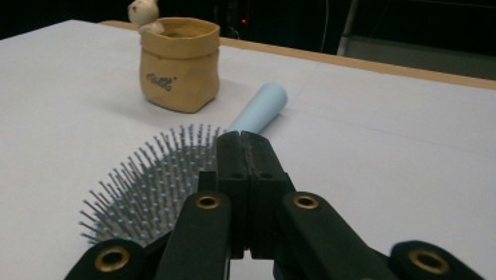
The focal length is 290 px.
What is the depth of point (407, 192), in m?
0.21
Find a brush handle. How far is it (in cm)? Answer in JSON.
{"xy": [269, 101], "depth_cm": 26.8}
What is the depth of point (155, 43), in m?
0.26
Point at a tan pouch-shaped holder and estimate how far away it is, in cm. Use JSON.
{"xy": [179, 51], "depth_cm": 25.8}
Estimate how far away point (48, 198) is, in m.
0.21
